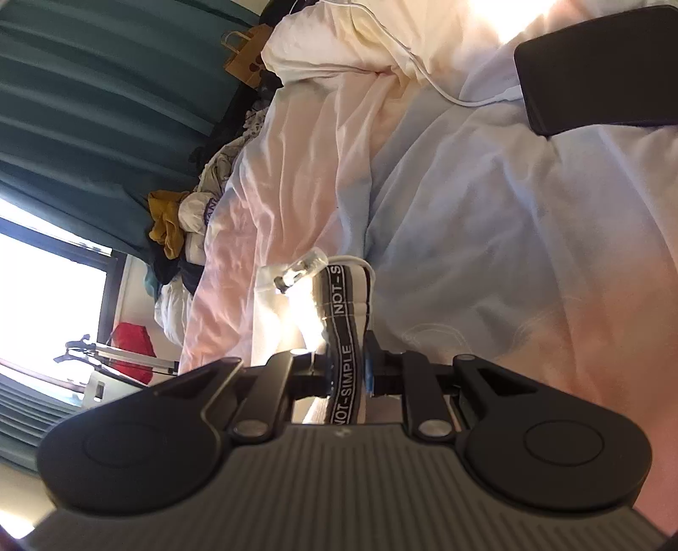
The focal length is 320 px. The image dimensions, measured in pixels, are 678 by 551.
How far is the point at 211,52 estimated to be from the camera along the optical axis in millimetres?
1247

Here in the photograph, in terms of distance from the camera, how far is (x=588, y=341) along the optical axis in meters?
0.115

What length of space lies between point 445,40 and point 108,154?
1.496 meters

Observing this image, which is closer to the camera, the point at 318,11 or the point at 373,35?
the point at 373,35

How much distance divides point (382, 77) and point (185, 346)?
530mm

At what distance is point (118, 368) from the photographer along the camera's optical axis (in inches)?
44.68

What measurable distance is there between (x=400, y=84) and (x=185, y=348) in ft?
1.763

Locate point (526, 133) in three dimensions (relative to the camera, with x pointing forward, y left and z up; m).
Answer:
(0.183, -0.128, 0.092)

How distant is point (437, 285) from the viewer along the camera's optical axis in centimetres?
19.8

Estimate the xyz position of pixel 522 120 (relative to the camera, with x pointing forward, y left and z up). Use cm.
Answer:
(18.8, -13.0, 10.5)

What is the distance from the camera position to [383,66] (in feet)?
1.074

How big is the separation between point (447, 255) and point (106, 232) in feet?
4.719

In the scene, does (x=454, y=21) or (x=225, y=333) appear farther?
(x=225, y=333)

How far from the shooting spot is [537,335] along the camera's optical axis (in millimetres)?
139

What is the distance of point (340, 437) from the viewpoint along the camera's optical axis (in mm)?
56

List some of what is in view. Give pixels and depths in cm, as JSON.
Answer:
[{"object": "bed sheet", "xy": [487, 221], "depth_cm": 18.2}]

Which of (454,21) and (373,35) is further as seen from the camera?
(373,35)

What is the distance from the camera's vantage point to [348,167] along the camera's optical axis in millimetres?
283
